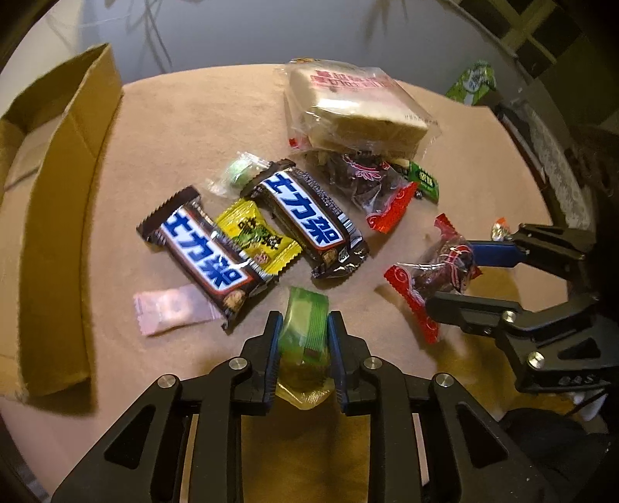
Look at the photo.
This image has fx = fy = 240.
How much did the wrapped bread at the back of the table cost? The photo doesn't show what the bread cost, so I can't tell.
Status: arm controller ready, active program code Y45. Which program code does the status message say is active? The active program code is Y45.
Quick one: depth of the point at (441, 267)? 0.121 m.
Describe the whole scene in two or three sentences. Assorted wrapped snacks and sweets are spread over a light brown tabletop, with a cardboard box at the left edge. Black jaws reach in from the bottom of the view, and another black gripper reaches in from the right. The floor and some darker background clutter can be seen beyond the table.
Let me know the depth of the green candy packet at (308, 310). 0.120 m or so.
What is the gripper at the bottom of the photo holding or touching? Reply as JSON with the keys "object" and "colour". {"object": "small wrapped snack packet", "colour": "green and yellow"}
